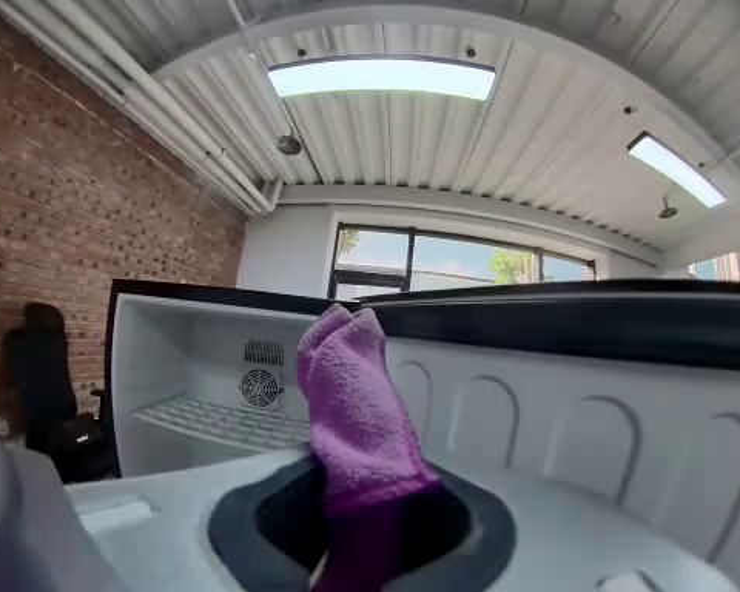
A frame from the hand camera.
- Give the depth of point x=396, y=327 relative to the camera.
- It's 17.1 cm away.
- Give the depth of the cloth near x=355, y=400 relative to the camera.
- It's 8.3 cm away.
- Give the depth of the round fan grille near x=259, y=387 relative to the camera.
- It's 42.2 cm away.
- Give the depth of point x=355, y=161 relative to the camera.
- It's 217.3 cm away.
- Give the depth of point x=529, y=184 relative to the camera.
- It's 199.6 cm away.
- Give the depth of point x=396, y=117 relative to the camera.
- It's 161.0 cm away.
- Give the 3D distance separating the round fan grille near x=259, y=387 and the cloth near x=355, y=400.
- 42.8 cm
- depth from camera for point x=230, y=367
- Somewhere near 43.2 cm.
